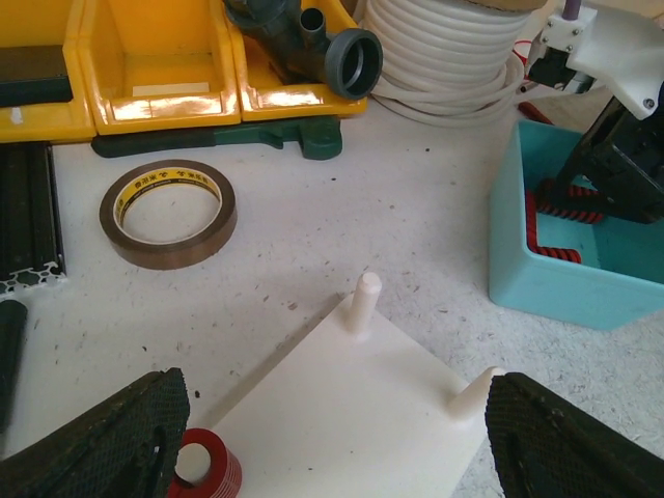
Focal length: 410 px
**Question:** Am I right that the brown tape roll at pixel (183, 253) is wider than 5.6 centimeters? Answer yes or no.
**Answer:** Yes

**Question:** Where along the depth axis is the brown tape roll at pixel (183, 253), counting from the camera? Use a full sentence.
**Answer:** The z-distance from the camera to the brown tape roll at pixel (183, 253) is 28.7 centimeters.

